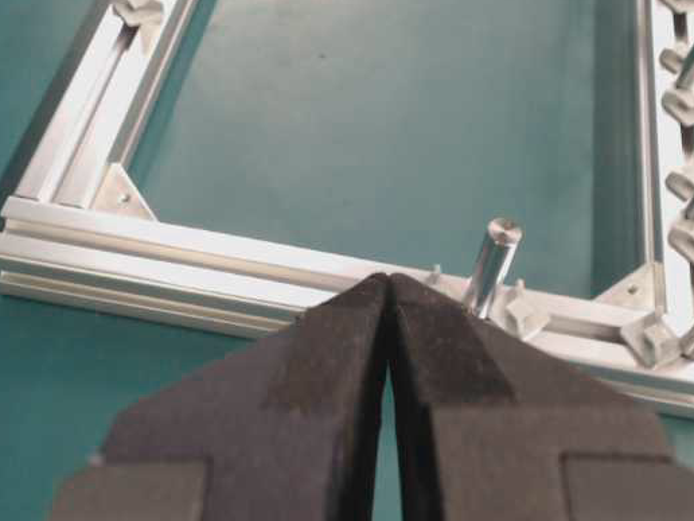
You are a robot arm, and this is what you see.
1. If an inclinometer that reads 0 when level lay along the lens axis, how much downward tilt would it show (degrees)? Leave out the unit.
56
